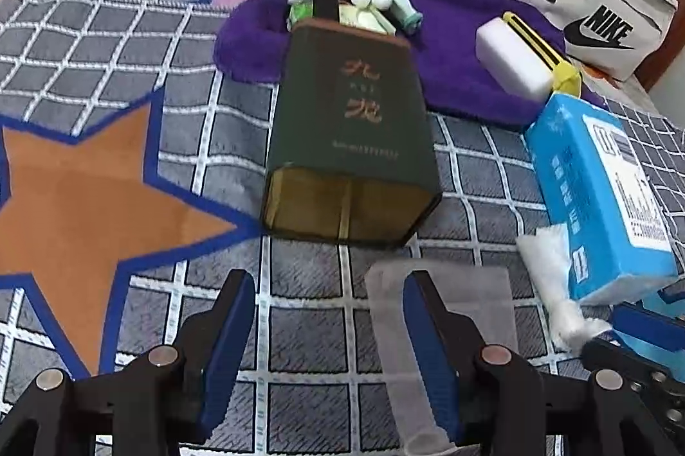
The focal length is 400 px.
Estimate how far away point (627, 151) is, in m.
0.253
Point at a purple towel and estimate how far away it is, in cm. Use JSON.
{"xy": [464, 54], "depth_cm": 36.2}
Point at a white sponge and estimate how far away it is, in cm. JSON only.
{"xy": [512, 58], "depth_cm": 30.4}
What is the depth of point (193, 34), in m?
0.285
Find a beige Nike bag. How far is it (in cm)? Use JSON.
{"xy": [585, 4], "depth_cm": 39.9}
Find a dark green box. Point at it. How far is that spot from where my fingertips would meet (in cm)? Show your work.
Where the fingertips would meet: pixel (328, 283), depth ≈ 13.1 cm
Dark green box: pixel (348, 133), depth ≈ 17.7 cm
Ahead = object depth - fingertip depth = 17.7 - 13.1 = 4.6 cm
Right of the fingertips ≈ 0.9 cm
Down from the fingertips ≈ -5.6 cm
Total distance = √(ahead² + right² + down²) = √(4.6² + 0.9² + (-5.6)²) = 7.3 cm
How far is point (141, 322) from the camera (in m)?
0.161
